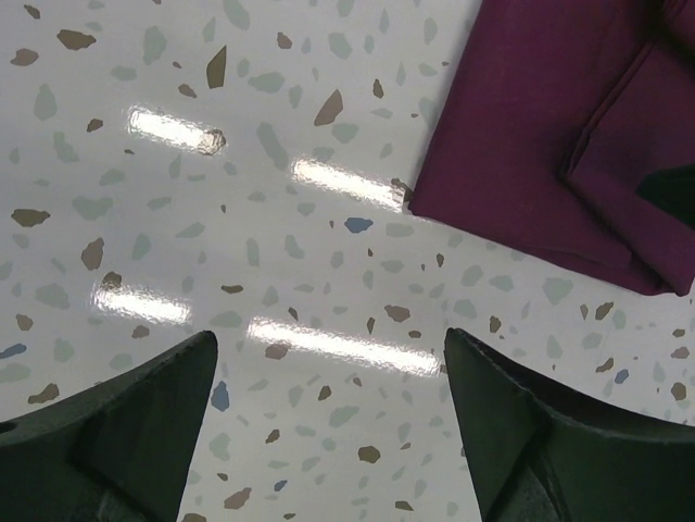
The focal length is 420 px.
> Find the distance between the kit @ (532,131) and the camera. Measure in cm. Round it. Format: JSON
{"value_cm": 30}
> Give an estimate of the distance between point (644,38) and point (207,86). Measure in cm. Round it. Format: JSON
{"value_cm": 31}
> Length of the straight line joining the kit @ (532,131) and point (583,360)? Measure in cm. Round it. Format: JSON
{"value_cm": 20}
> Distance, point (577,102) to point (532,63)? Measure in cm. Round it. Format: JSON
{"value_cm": 4}
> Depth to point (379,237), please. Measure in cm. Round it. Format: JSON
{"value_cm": 30}
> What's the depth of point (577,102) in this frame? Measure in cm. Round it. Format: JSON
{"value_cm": 30}
